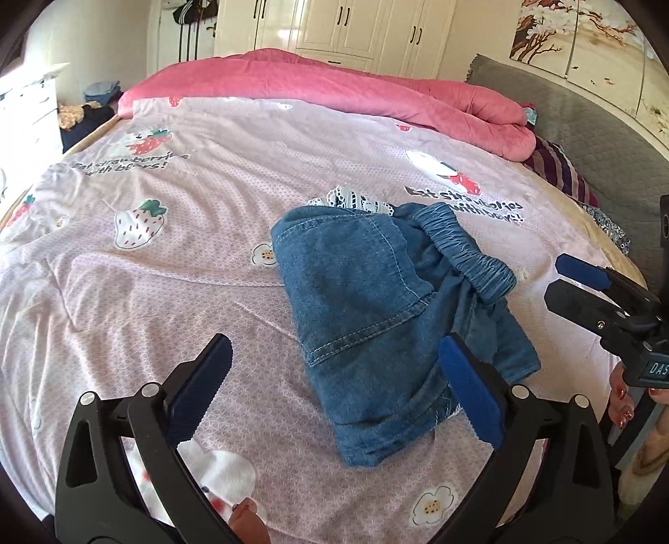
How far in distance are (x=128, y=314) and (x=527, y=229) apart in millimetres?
546

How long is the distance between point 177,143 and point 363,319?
1.404 ft

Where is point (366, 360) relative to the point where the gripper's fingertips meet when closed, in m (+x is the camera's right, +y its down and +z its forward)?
(0.017, 0.013, -0.005)

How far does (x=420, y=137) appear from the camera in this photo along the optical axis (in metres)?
0.539

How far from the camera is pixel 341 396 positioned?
0.387ft

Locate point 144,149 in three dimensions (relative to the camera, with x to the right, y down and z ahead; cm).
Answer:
(-33.5, -20.9, 32.9)

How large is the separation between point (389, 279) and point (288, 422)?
10.5cm

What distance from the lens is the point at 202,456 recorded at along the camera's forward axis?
102 mm

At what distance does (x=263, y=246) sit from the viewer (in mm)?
228

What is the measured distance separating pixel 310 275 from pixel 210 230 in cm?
13.4

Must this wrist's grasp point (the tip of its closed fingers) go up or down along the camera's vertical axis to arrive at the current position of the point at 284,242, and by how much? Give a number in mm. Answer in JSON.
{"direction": "up", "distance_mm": 52}

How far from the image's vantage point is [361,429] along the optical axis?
106mm

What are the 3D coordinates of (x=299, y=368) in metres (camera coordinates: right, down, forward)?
(-0.022, 0.065, 0.155)

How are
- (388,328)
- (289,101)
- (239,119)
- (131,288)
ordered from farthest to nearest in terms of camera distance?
(289,101), (239,119), (131,288), (388,328)

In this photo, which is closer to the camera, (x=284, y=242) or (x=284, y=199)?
(x=284, y=242)

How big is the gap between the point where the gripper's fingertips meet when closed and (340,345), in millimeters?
8

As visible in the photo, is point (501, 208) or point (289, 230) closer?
point (289, 230)

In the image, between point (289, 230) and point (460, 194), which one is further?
point (460, 194)

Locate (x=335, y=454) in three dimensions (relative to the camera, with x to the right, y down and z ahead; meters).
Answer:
(0.001, 0.108, 0.120)

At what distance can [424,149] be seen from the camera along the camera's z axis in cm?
48.4

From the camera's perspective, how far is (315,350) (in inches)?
5.21

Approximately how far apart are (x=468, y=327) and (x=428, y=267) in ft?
0.173

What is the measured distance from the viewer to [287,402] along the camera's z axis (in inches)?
5.41

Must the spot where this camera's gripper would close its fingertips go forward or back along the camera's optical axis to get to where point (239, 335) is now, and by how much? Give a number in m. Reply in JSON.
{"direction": "forward", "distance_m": 0.031}

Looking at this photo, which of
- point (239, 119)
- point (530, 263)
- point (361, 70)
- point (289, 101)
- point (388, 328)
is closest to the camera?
point (388, 328)

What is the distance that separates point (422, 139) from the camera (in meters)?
0.539

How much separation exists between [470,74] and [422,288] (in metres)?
2.413
